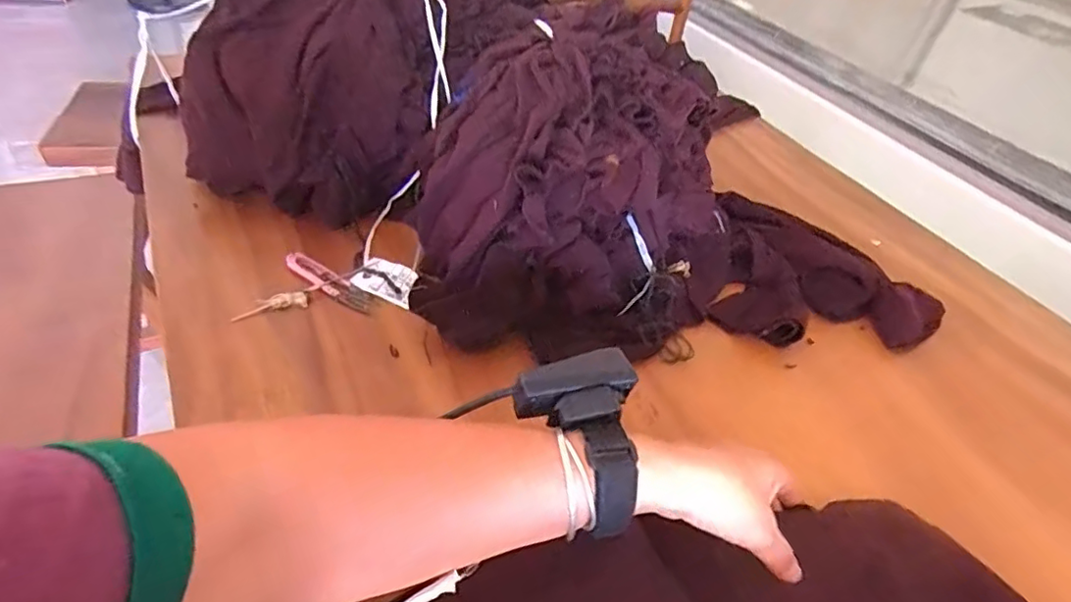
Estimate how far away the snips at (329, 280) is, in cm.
50.4
